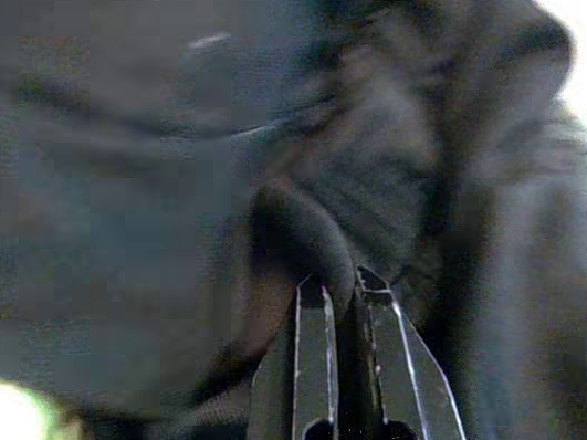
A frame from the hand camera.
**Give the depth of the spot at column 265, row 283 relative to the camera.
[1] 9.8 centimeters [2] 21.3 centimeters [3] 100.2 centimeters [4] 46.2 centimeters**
1

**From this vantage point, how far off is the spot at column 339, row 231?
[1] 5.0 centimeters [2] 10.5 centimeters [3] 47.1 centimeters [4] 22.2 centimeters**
2

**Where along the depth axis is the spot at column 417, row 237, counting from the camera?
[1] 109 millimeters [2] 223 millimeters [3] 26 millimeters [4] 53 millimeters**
1

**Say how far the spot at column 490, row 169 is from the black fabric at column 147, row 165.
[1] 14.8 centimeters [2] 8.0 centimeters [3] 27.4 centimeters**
2

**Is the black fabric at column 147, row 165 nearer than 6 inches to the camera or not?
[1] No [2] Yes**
2

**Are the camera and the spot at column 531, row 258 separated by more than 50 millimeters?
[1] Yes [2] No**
1

